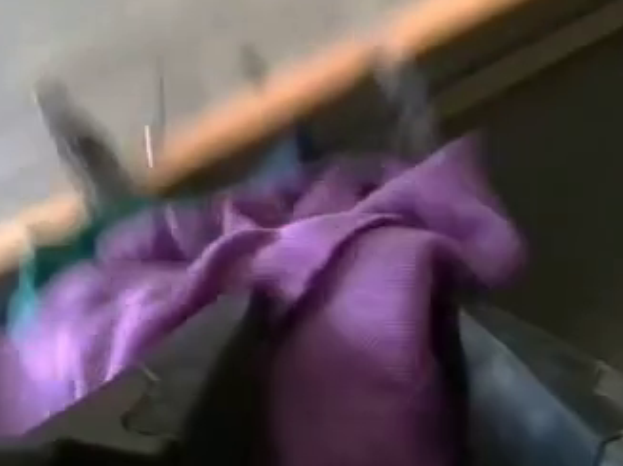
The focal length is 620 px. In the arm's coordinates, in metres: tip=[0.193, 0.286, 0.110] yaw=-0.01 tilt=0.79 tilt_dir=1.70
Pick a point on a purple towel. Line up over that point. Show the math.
Purple towel: pixel (351, 236)
Going straight down, the gripper lands at: (355, 319)
Offset right in the image ~ 0.001 m
Offset up in the image ~ 0.011 m
Image right, in the arm's axes = (cos(yaw), sin(yaw)) = (cos(-0.01), sin(-0.01)) = (1.000, -0.010)
Image up, in the arm's axes = (-sin(yaw), cos(yaw)) = (0.010, 1.000)
Move = offset right * image right + offset up * image up = 0.001 * (1.000, -0.010) + 0.011 * (0.010, 1.000) = (0.001, 0.011) m
Target = tip + move = (0.193, 0.286) + (0.001, 0.011) = (0.194, 0.297) m
Distance to move = sqrt(0.001**2 + 0.011**2) = 0.011 m
Lined up already (within 0.02 m)? 0.011 < 0.02, so yes
